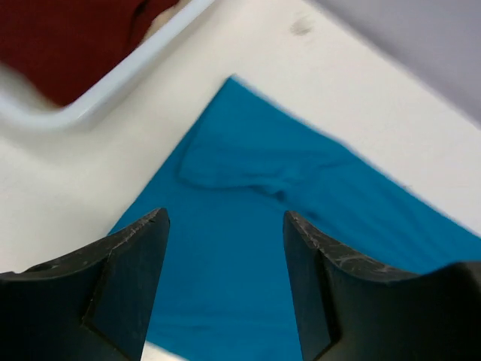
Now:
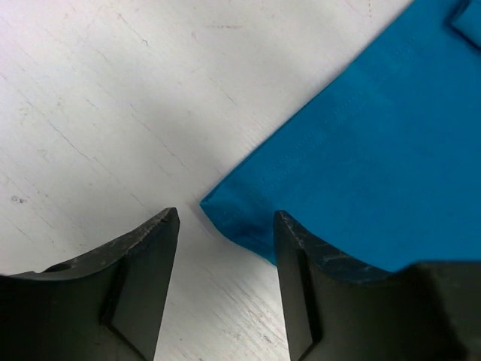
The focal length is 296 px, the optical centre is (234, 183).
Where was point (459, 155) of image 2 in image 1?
[200, 237]
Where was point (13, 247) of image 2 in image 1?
out of view
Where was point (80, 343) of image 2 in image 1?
on the gripper
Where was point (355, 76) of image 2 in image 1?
[135, 209]
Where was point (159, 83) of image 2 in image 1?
[23, 235]
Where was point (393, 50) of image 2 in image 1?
[153, 193]
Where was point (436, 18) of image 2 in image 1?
[171, 174]
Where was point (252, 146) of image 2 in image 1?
hidden
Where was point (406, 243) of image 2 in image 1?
[182, 291]
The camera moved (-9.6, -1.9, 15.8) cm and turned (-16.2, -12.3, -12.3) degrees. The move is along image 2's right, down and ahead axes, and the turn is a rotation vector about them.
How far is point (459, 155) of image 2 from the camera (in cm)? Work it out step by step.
In image 1: (200, 237)
Lens distortion: small
Corrected for the turn = (200, 237) rotated by (16.2, 12.3, 12.3) degrees = (262, 151)
Shift in x = 262 - 459 = -197 px
Pixels from centre = 262 - 234 = 28 px
Depth = (focal length * move right - pixels from centre * move ahead) / shift = (296 * (-9.6) - 28 * 15.8) / (-197) = (-2841.6 - 442.4) / (-197) = -3284 / (-197) = 16.7 cm
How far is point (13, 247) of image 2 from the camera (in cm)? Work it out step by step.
In image 1: out of view, so can't triangulate
Depth by eye ~ 16.0 cm
